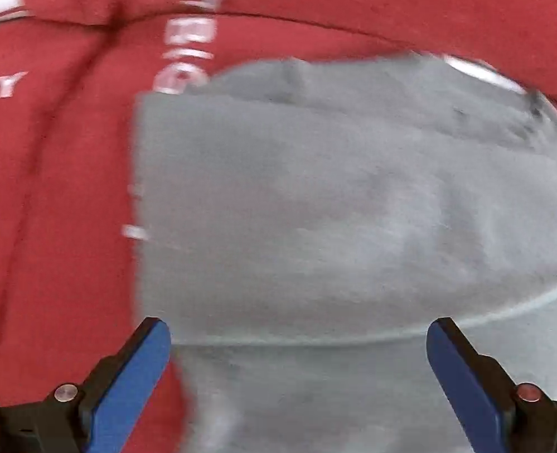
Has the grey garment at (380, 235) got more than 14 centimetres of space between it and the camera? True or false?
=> True.
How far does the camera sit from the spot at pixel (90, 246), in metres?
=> 0.172 metres.
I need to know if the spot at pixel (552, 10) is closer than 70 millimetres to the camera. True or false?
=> False.
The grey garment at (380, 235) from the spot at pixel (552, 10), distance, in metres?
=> 0.243 metres.
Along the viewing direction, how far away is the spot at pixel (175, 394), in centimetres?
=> 14.8 centimetres.
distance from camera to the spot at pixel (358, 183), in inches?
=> 7.1 inches.
